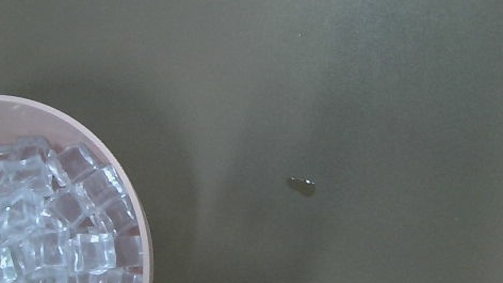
### The ice at column 94, row 249 width in mm?
25 millimetres

